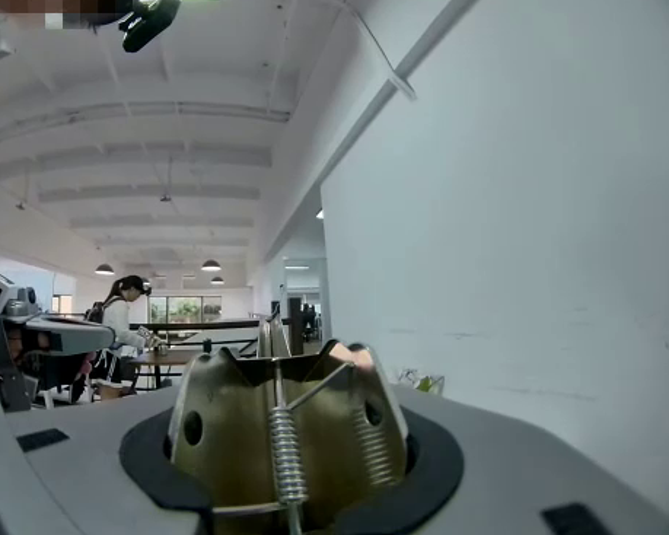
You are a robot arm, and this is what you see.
Point <350, 251> lies at roughly 1.4 m from the camera.
Of point <245, 184> and point <194, 248>, the one in front from the camera's view is point <245, 184>.
The distance between the lens and point <359, 295> is 1.3 m.
From the lens, point <268, 127> is about 2.7 m away.
From the lens, point <384, 225> is about 1.1 m away.
Point <452, 314> appears at a camera distance of 0.7 m.
